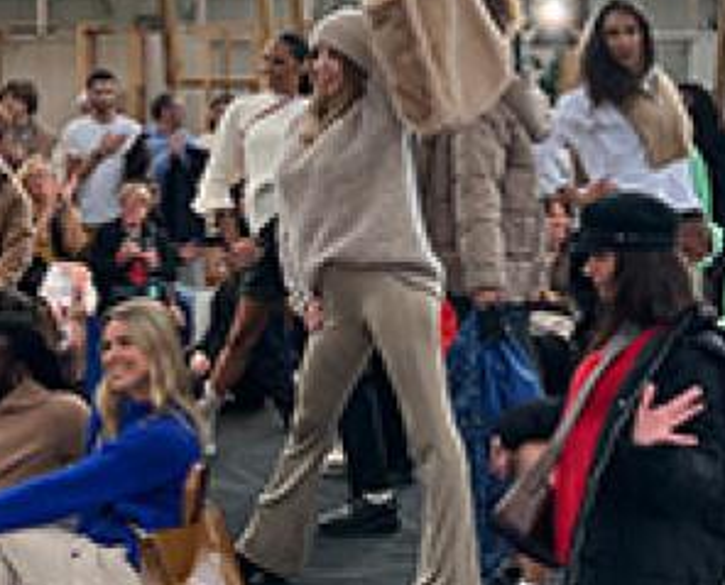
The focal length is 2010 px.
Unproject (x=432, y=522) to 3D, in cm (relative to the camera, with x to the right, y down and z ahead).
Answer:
(15, 51, 442)

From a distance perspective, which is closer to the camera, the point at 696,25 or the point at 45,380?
the point at 45,380

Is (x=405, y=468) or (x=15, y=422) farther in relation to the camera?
(x=405, y=468)

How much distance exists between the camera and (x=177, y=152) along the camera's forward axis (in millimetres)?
10129

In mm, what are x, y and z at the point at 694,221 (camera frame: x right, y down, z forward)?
(958, -205, 5795)

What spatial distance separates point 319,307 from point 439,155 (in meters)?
0.44

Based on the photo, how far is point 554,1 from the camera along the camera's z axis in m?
11.4

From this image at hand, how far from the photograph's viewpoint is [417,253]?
173 inches

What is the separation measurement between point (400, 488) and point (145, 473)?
2.28m

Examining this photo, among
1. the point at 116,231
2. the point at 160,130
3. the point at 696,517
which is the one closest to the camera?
the point at 696,517

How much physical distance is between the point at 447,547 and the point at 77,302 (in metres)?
2.62

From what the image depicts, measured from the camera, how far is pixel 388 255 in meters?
4.37

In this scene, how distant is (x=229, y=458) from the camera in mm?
6759

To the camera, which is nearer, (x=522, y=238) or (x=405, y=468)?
(x=522, y=238)

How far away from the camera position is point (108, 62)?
65.5ft

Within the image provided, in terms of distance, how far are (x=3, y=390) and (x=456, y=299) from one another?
1084 millimetres

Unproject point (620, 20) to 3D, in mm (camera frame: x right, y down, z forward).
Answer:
(718, -755, 5563)

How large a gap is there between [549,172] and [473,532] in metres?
1.48

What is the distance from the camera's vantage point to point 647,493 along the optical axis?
11.5 ft

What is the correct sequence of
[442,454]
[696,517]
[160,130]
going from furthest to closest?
1. [160,130]
2. [442,454]
3. [696,517]

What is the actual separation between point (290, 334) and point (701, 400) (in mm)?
3937

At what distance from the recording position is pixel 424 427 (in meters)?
4.38

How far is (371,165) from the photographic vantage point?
14.5ft
